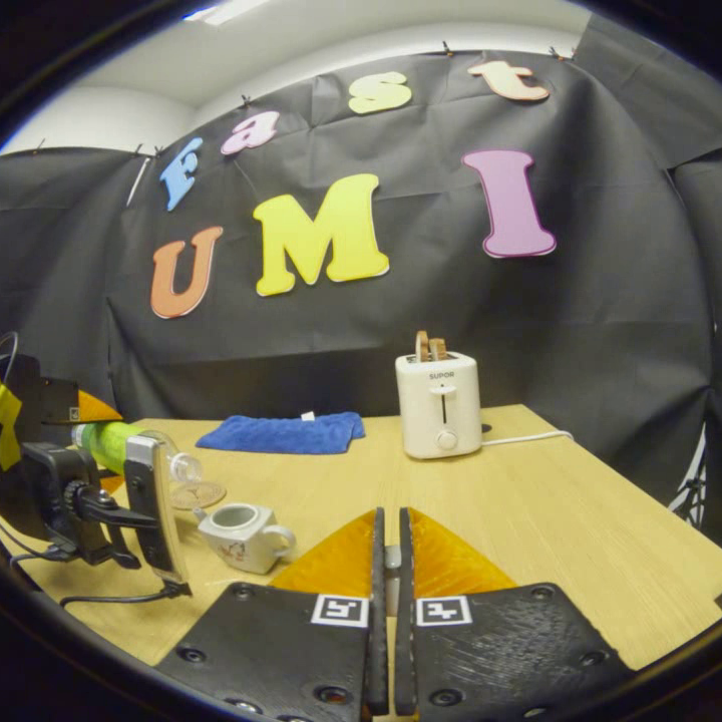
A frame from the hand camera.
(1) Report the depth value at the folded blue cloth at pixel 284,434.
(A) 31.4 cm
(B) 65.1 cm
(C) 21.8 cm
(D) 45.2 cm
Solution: (B)
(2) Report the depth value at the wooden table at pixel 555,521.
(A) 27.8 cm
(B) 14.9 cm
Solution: (A)
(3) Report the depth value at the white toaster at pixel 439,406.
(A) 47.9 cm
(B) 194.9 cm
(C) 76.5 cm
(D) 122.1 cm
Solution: (A)
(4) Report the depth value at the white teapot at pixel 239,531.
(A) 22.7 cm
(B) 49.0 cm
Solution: (A)
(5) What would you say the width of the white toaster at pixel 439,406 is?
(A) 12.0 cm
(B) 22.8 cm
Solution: (A)
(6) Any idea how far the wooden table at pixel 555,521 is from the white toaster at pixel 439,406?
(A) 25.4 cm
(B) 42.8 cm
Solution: (A)
